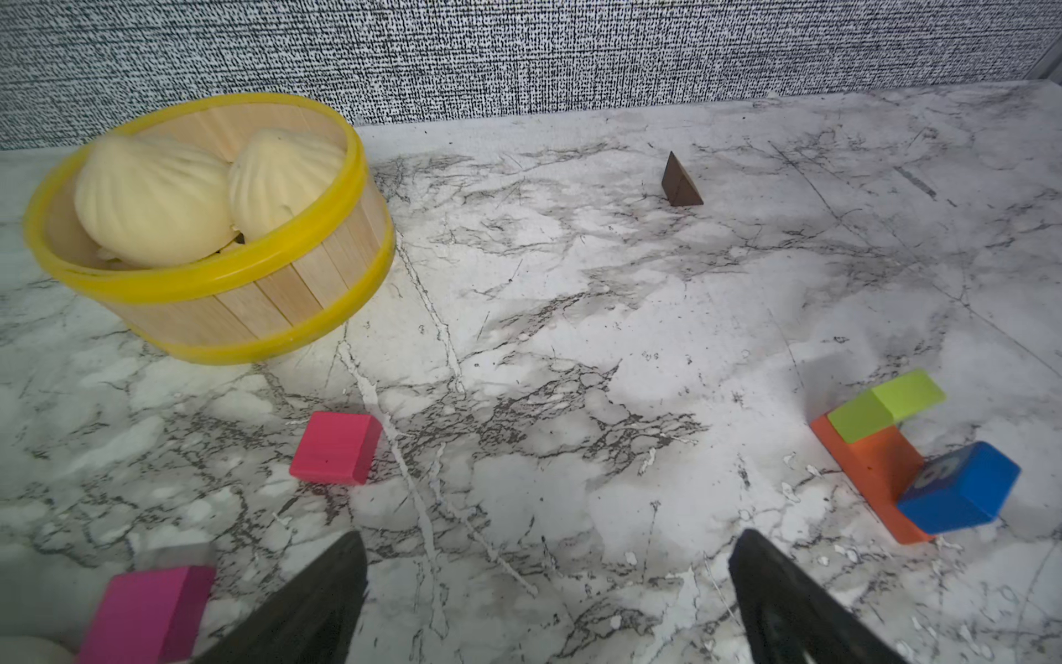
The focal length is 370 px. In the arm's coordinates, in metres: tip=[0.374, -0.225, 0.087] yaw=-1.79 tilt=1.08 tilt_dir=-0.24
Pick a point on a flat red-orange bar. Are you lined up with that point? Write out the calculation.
Flat red-orange bar: at (873, 465)
Where the gripper would land if lowered vertically: (537, 582)
Gap right in the picture ≈ 0.159 m
Gap up in the picture ≈ 0.042 m
Picture right, in the arm's axes = (cos(yaw), sin(yaw)) = (cos(-1.79), sin(-1.79)) = (-0.217, -0.976)
Picture up, in the arm's axes = (-sin(yaw), cos(yaw)) = (0.976, -0.217)
Move = gap right × picture right + gap up × picture up = 0.159 × (-0.217, -0.976) + 0.042 × (0.976, -0.217) = (0.006, -0.164) m
Target = tip + move = (0.374, -0.225) + (0.006, -0.164) = (0.380, -0.389) m
Distance to move = √(0.006² + (-0.164)²) = 0.164 m
Lined up (within 0.02 m)? 0.164 ≥ 0.02, so no
